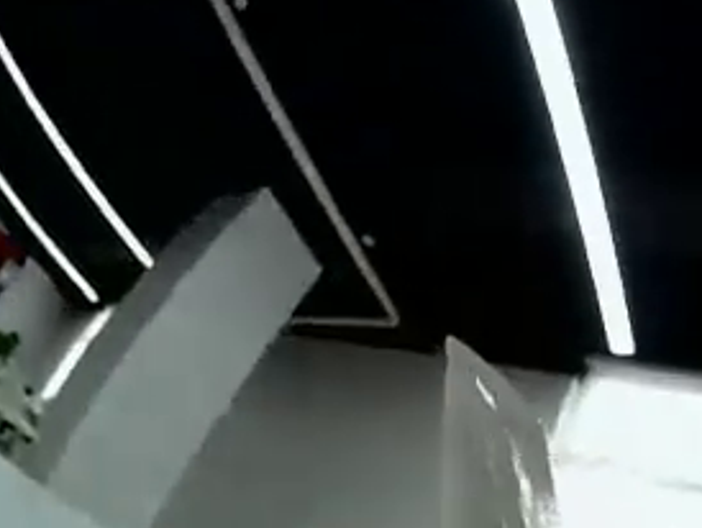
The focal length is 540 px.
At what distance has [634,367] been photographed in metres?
2.692

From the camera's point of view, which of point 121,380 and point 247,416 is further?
point 247,416

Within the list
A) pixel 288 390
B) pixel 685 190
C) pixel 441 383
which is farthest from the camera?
pixel 288 390

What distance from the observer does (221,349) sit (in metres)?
2.991

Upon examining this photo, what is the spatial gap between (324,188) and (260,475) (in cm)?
187.1

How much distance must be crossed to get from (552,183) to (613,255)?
18.12 inches

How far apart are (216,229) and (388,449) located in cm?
163.7

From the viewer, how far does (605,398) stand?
263.5 centimetres

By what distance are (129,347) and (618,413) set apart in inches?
101.82

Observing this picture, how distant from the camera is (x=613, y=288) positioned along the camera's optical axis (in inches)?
84.66

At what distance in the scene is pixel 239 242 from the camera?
3.096m

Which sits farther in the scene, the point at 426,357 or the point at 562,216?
the point at 426,357

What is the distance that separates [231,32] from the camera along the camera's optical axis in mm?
2560

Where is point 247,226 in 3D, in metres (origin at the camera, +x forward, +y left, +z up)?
(3.126, 0.608, 0.232)

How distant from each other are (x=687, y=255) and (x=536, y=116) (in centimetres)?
95.7

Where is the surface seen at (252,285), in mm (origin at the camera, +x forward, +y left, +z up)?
(3142, 576, -102)

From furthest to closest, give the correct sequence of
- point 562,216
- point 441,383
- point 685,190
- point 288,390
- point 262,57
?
point 288,390, point 441,383, point 262,57, point 562,216, point 685,190

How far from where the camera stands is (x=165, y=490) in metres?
2.664

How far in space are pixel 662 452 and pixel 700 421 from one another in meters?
0.283

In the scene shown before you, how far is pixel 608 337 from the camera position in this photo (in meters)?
2.369

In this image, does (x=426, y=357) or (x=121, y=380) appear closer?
(x=121, y=380)

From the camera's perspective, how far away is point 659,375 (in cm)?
259.8

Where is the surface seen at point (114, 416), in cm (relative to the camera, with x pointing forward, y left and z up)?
(250.5, 124.2, -64.8)
